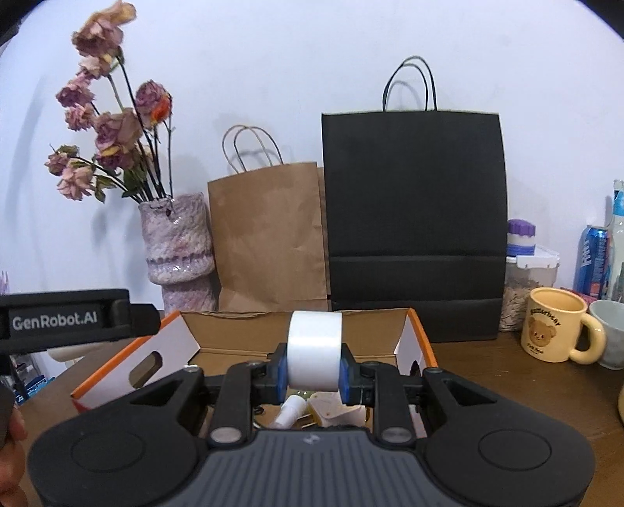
(1) Asked which side of the white tape roll seen at (315, 333) the yellow bear mug seen at (555, 317) is on, which answer would be the truth, right or left?
Solution: right
(2) If I tell you to grab whichever is farther left in the image, which do you take, the white tape roll seen at (315, 333) or the yellow bear mug seen at (555, 317)?
Solution: the white tape roll
